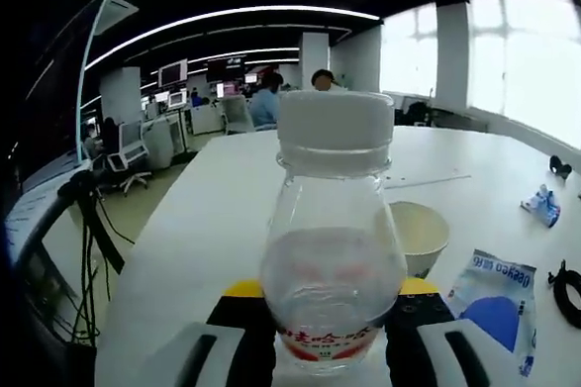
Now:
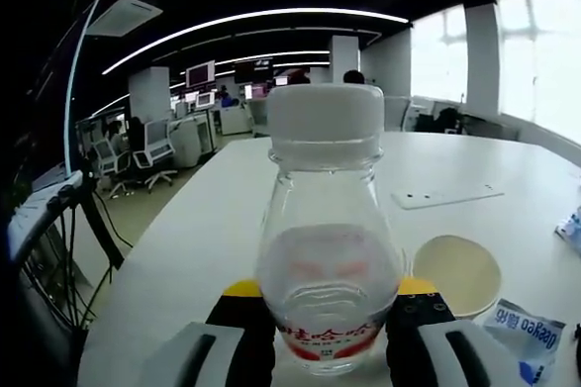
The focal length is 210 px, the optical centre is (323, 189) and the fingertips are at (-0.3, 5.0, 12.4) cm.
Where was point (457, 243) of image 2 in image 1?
[429, 213]
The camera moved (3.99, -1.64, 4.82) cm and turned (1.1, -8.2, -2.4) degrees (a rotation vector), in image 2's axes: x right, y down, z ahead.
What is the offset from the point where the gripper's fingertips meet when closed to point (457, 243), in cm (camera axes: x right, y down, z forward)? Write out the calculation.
Same point in image 1: (429, 213)
Lens distortion: too large to triangulate
Estimated depth ≈ 13.3 cm
Right of the camera ≈ 10.3 cm
Down from the camera ≈ 4.1 cm
Offset = (right, down, depth) - fingertips = (10.3, 4.1, 13.3) - (-0.3, 5.0, 12.4) = (10.6, -0.9, 0.9) cm
Would the fingertips close on that exact spot? no
